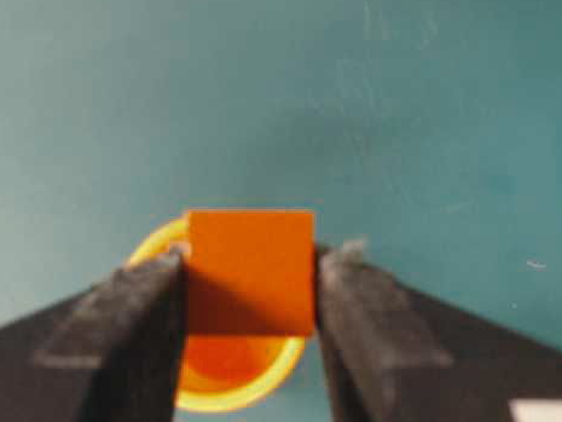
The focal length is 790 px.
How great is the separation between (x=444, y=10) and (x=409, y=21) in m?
0.01

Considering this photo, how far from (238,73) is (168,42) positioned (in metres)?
0.03

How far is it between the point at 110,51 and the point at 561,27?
16.2 centimetres

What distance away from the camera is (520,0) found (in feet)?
0.93

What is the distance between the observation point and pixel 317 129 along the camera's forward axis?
282 millimetres

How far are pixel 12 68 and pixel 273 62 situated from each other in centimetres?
9.7

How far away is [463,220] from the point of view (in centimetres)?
27.7

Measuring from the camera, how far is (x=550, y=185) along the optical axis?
10.89 inches

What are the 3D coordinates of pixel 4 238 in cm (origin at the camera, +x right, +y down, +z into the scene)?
(-10.0, 1.0, 28.2)

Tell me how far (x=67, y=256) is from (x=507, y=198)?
157 mm

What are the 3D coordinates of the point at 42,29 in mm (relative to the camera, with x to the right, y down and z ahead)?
(-88, -67, 290)

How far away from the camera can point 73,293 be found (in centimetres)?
27.9

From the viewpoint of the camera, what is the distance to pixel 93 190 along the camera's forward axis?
28.3 centimetres

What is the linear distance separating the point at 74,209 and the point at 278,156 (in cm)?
7.6

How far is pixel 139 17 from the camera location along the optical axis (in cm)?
28.9

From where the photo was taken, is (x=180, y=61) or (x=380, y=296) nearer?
(x=380, y=296)

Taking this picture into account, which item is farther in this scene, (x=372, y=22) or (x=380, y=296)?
(x=372, y=22)

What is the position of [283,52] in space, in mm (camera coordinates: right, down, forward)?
(1, -57, 285)

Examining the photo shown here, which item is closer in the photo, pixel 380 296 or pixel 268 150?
pixel 380 296

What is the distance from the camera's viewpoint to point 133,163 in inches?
11.16

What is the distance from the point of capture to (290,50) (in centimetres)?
28.5
